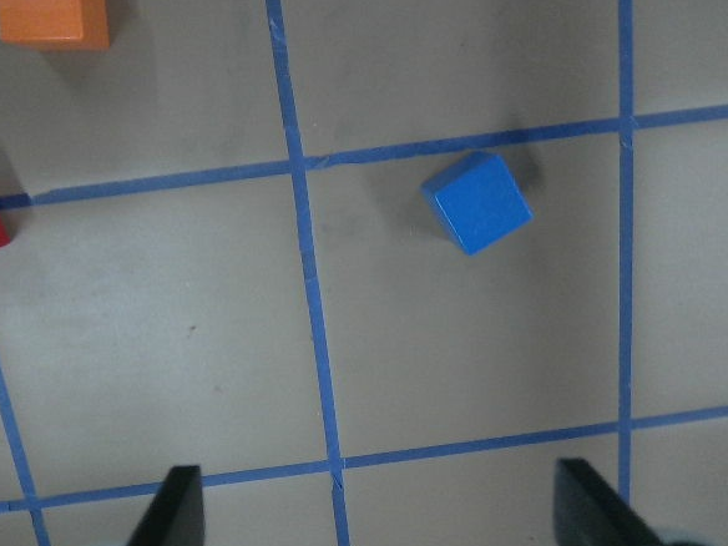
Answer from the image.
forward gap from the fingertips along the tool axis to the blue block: 8.8 inches
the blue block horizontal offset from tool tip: 3.2 inches to the right
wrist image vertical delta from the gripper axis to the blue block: 3.0 inches up
